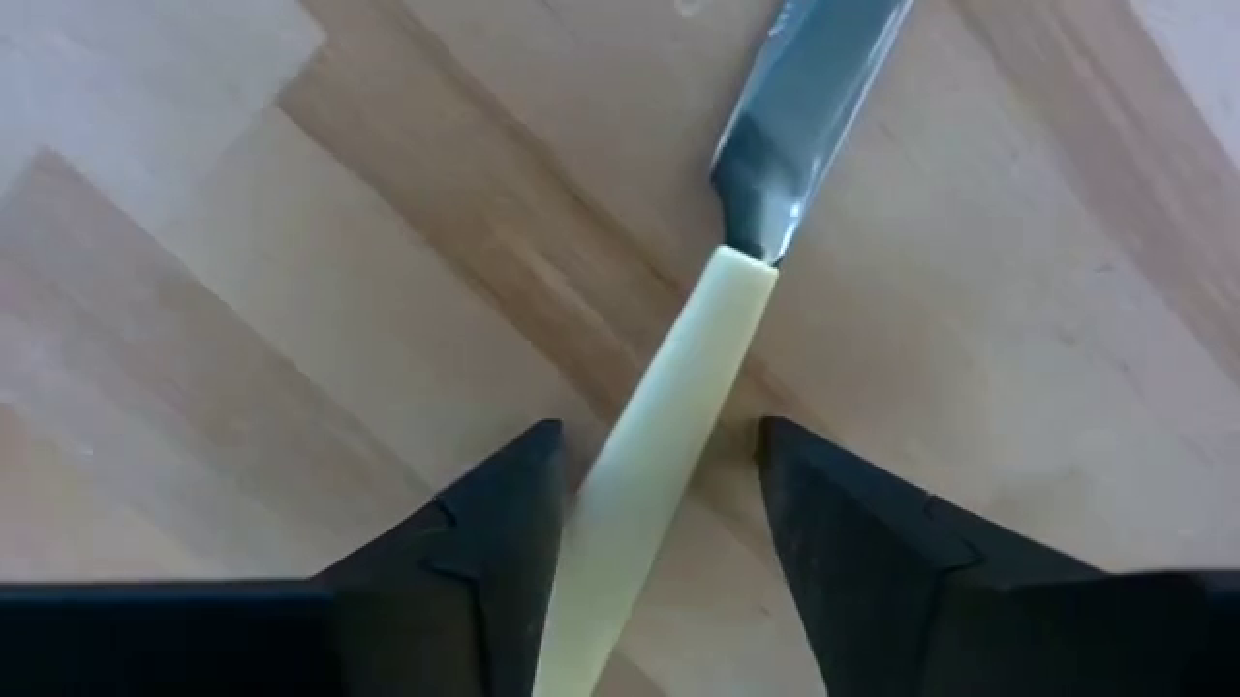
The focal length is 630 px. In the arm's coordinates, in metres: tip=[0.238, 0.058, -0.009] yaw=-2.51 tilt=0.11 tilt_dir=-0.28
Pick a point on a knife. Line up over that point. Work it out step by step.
Knife: at (682, 393)
Going straight down, the gripper lands at: (678, 453)
Gap right in the image ≈ 0.000 m
Gap up in the image ≈ 0.014 m
Image right, in the arm's axes = (cos(yaw), sin(yaw)) = (cos(-2.51), sin(-2.51)) = (-0.807, -0.590)
Image up, in the arm's axes = (-sin(yaw), cos(yaw)) = (0.590, -0.807)
Move = gap right × image right + gap up × image up = 0.000 × (-0.807, -0.590) + 0.014 × (0.590, -0.807) = (0.008, -0.011) m
Target = tip + move = (0.238, 0.058) + (0.008, -0.011) = (0.246, 0.047) m
Distance to move = √(0.008² + (-0.011)²) = 0.014 m
Lined up before the move (within 0.02 m)? 0.014 < 0.02, so yes
